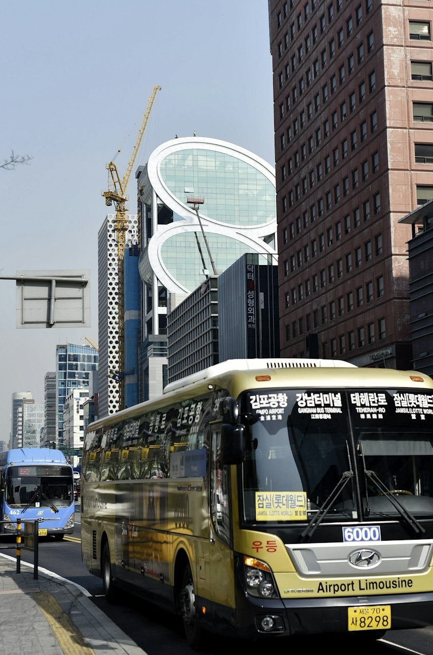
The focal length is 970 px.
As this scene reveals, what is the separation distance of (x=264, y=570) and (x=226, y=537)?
65 cm

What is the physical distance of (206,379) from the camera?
413 inches

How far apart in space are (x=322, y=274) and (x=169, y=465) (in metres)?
68.2

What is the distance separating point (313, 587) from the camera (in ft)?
27.6

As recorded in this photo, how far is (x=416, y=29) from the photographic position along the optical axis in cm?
6830

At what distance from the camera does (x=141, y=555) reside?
1297cm

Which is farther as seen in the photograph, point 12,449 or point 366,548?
point 12,449

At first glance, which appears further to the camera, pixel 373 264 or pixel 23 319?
pixel 373 264

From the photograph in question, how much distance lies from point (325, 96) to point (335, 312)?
59.4ft

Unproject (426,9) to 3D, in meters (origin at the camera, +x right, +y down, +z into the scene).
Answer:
(15.00, -22.70, 68.52)

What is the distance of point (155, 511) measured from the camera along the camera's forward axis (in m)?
12.3

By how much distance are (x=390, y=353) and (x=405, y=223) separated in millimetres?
8801

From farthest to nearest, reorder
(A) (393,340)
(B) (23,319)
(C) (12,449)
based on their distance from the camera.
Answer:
(A) (393,340), (C) (12,449), (B) (23,319)

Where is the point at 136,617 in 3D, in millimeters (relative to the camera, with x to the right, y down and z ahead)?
(-1093, 3986, 13370)

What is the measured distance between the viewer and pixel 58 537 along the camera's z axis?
113 ft

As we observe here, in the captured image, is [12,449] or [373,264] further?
[373,264]

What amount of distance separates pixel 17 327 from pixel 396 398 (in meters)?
10.1

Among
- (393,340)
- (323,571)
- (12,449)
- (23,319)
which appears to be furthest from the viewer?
(393,340)

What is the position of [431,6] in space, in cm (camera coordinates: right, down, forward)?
(1536, -2297, 6876)

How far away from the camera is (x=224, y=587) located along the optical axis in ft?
29.4

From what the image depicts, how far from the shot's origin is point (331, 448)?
884cm

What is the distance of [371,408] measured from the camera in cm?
911

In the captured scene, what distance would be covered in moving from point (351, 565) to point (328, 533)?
0.34 metres
